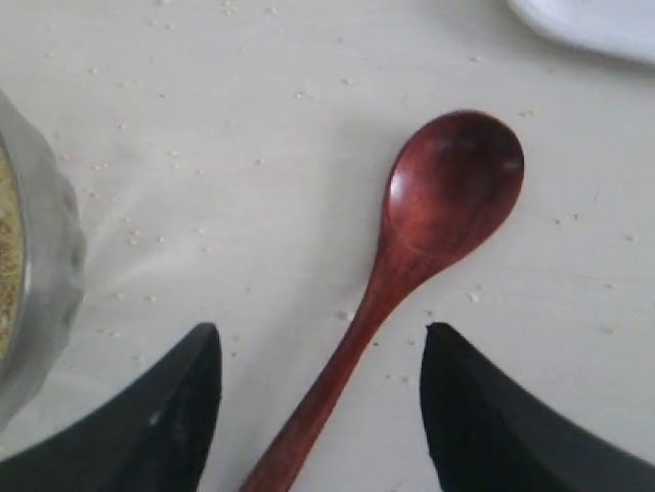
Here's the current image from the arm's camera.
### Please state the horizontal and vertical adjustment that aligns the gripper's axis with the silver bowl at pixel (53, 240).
7cm to the left / 2cm up

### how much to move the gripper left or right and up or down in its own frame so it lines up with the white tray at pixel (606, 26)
10cm to the right / 7cm up

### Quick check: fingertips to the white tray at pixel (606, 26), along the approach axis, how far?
9cm

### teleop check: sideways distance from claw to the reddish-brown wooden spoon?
5cm to the right

